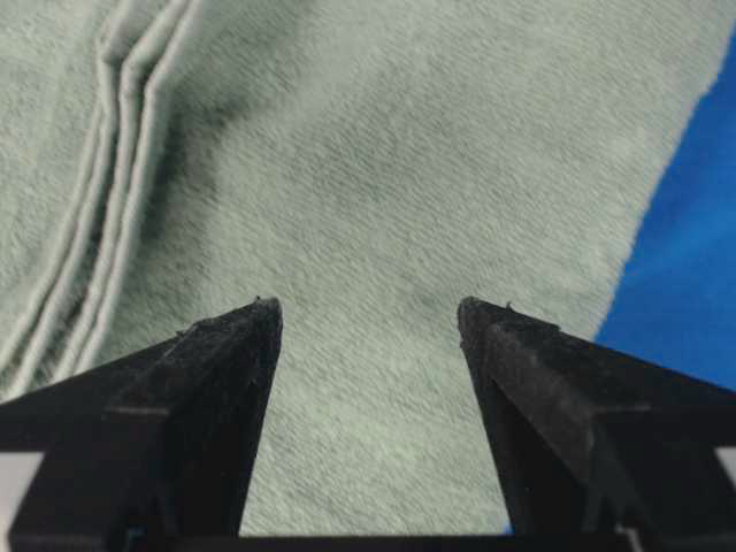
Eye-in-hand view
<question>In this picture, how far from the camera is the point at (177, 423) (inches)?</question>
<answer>Roughly 3.4 inches</answer>
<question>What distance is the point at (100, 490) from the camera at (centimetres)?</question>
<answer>Roughly 7.7 centimetres</answer>
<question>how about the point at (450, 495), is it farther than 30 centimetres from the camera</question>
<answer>Nope</answer>
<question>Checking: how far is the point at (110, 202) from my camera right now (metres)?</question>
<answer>Roughly 0.220 metres</answer>
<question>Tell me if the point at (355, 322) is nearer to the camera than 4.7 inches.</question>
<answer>Nope</answer>
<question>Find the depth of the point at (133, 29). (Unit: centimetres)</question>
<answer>Roughly 22.6 centimetres</answer>
